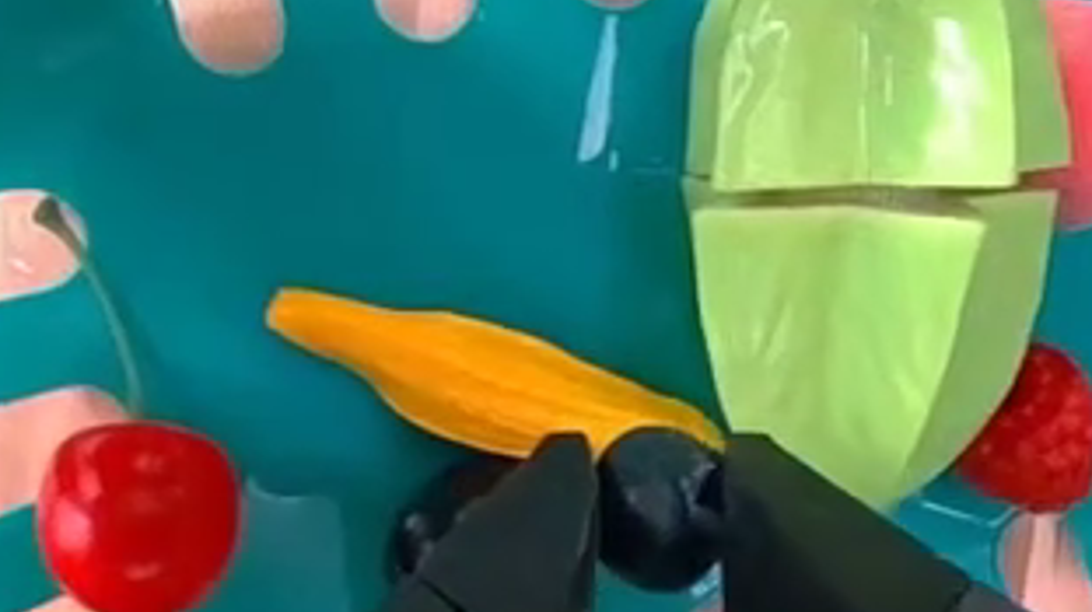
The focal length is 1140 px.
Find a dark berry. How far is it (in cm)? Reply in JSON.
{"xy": [659, 498], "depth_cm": 10.6}
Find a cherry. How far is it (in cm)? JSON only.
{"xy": [138, 519], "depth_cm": 14.0}
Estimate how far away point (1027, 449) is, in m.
0.159
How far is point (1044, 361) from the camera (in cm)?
15.9
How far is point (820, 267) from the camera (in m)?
0.132
